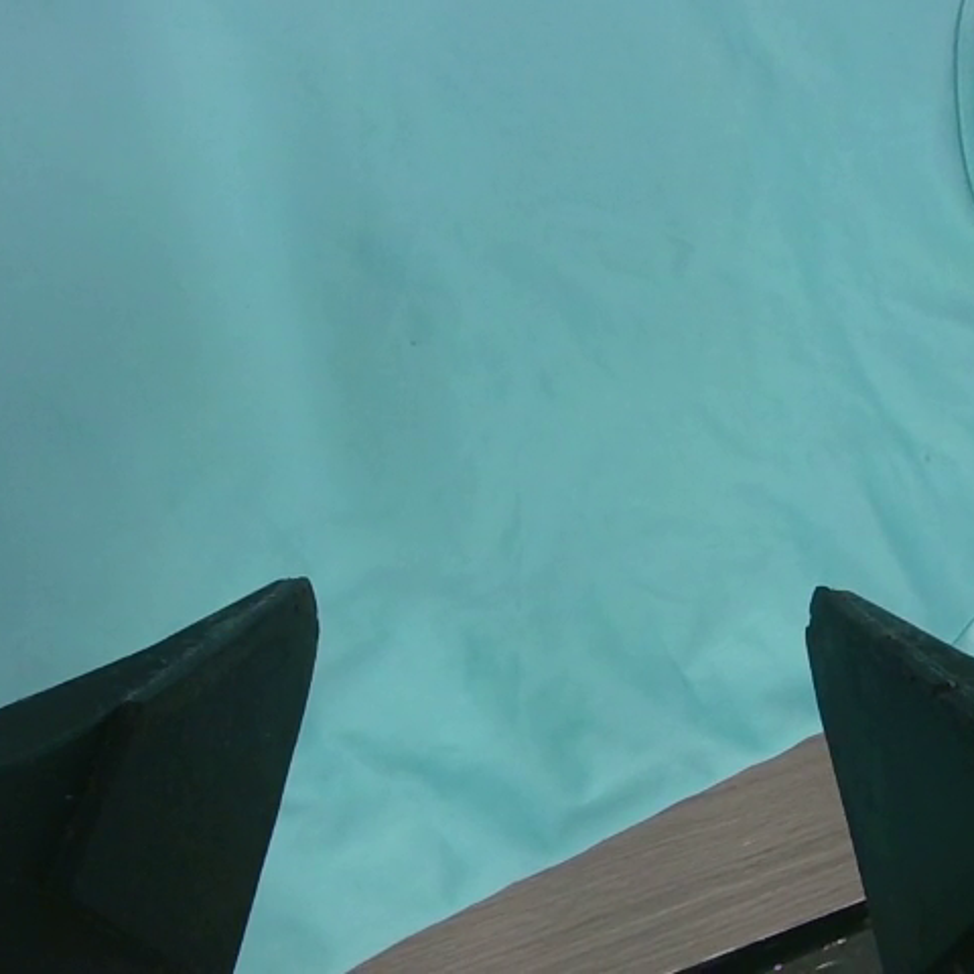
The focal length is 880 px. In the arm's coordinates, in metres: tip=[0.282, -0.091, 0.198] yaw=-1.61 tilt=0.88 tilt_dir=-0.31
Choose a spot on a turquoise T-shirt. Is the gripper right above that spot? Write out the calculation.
Turquoise T-shirt: pixel (526, 305)
Going straight down, the gripper lands at: (409, 523)
Error right in the picture ~ 0.044 m
Error up in the picture ~ 0.081 m
Picture right, in the arm's axes = (cos(yaw), sin(yaw)) = (cos(-1.61), sin(-1.61)) = (-0.039, -0.999)
Picture up, in the arm's axes = (-sin(yaw), cos(yaw)) = (0.999, -0.039)
Move = error right * picture right + error up * picture up = 0.044 * (-0.039, -0.999) + 0.081 * (0.999, -0.039) = (0.079, -0.047) m
New position = tip + move = (0.282, -0.091) + (0.079, -0.047) = (0.361, -0.138) m
Length of the move = sqrt(0.079**2 + (-0.047)**2) = 0.092 m
Lined up (within 0.02 m)? 0.092 >= 0.02, so no
